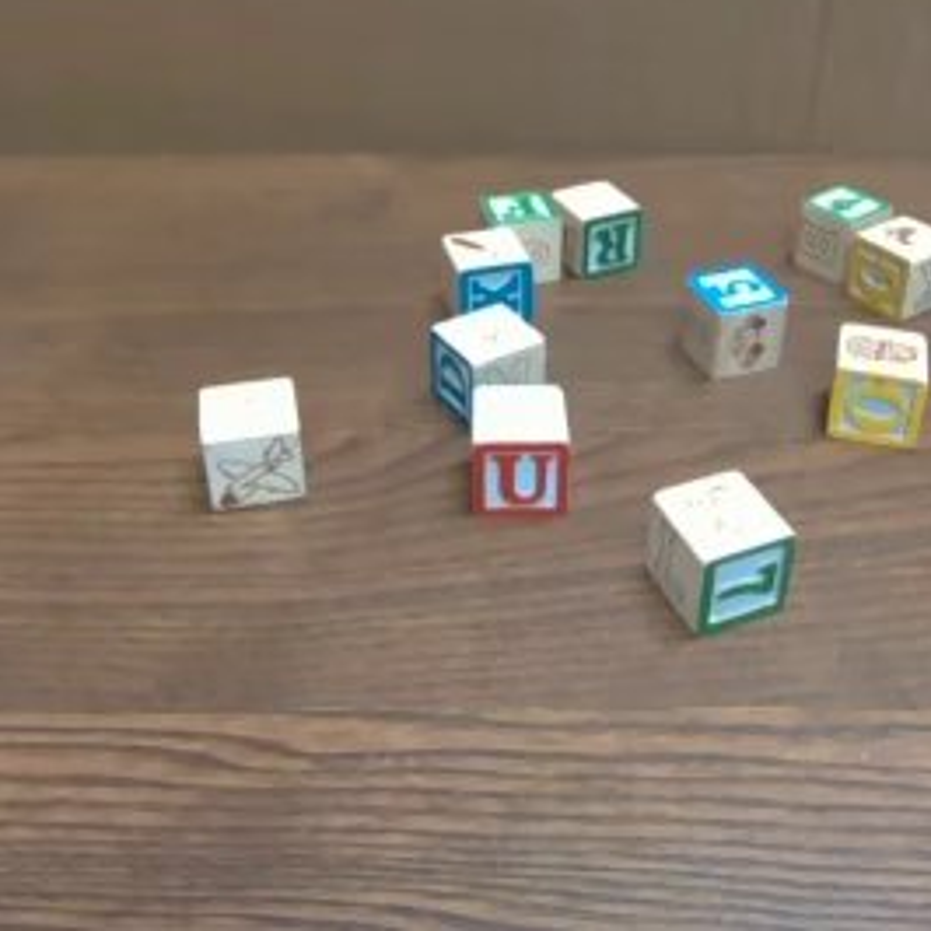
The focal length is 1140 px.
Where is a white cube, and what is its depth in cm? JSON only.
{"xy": [253, 428], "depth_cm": 35.7}
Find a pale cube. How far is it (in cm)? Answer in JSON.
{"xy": [719, 540], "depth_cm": 31.2}
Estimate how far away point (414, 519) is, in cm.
36.3
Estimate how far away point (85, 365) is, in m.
0.44
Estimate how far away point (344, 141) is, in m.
0.64
